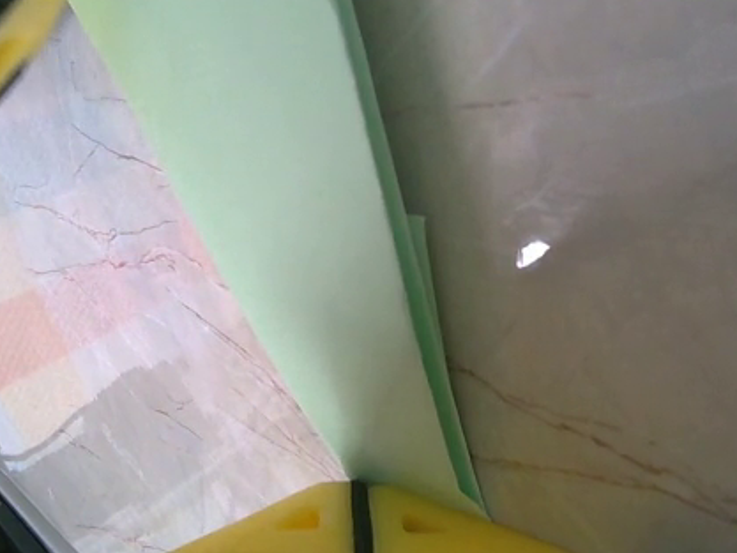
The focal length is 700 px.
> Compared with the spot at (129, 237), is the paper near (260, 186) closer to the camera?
yes
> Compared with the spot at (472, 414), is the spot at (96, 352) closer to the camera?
no
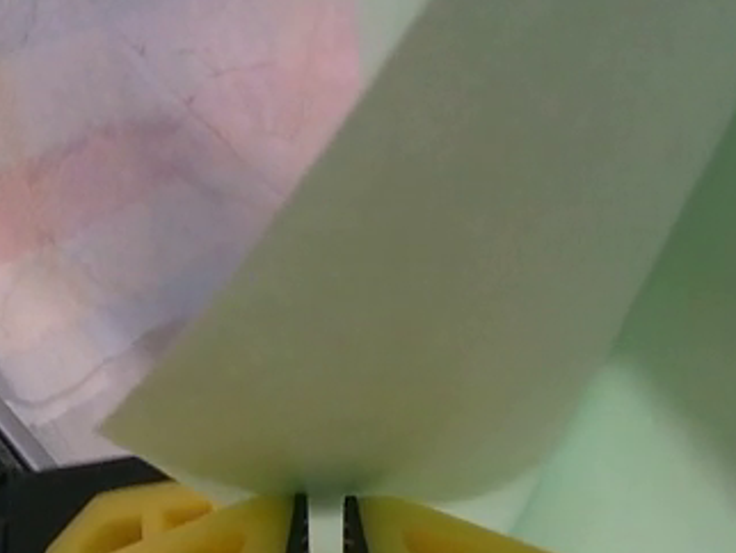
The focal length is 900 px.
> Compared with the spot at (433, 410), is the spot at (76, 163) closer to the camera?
no
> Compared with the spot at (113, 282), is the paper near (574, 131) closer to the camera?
yes
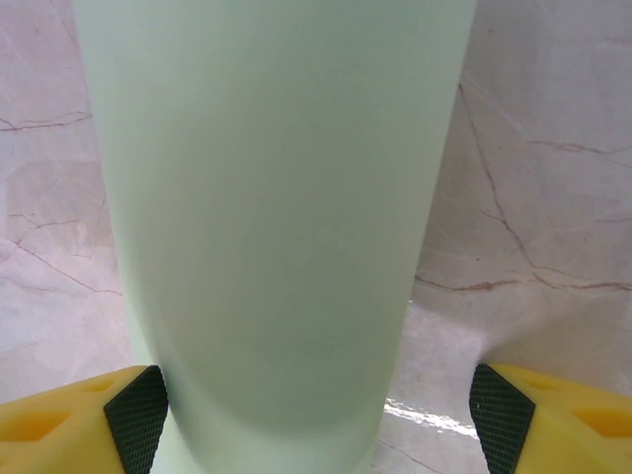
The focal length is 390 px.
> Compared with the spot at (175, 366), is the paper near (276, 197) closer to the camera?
yes
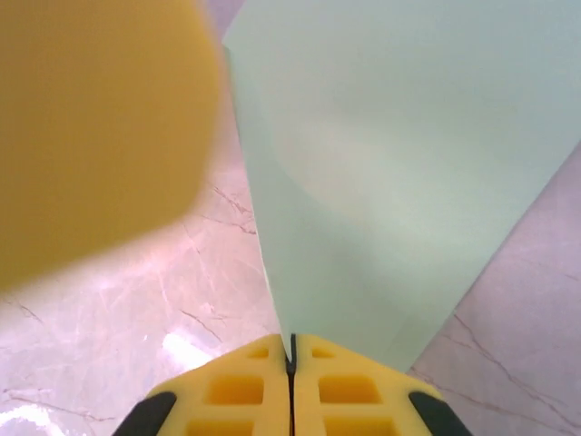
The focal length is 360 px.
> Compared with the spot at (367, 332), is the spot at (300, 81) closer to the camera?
no
